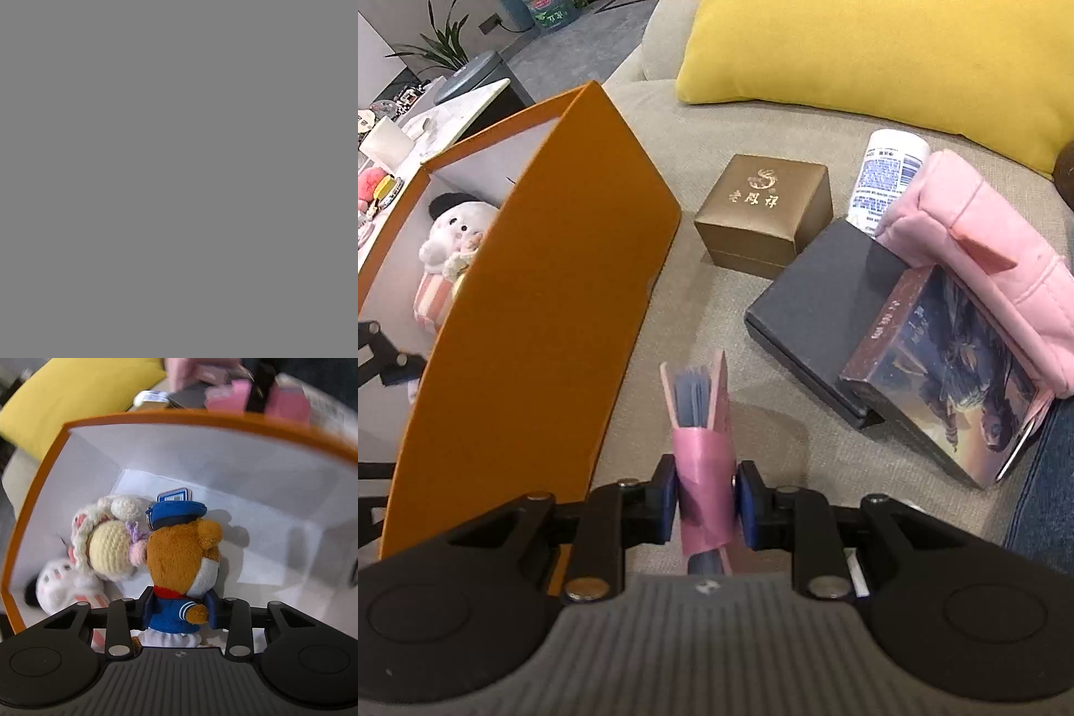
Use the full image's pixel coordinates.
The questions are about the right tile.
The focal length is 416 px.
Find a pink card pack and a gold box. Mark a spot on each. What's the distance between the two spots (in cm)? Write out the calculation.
Pink card pack: pixel (703, 441), depth ≈ 12.4 cm
Gold box: pixel (764, 212), depth ≈ 19.3 cm
Gap across the image ≈ 10.3 cm
Depth gap = 19.3 - 12.4 = 6.9 cm
Straight-line distance = sqrt(gap across the image^2 + depth gap^2) = sqrt(10.3^2 + 6.9^2) = 12.4 cm
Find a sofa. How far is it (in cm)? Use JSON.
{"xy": [711, 308], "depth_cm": 23.4}
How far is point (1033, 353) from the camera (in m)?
0.120
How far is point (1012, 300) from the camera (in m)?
0.113
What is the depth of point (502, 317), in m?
0.151
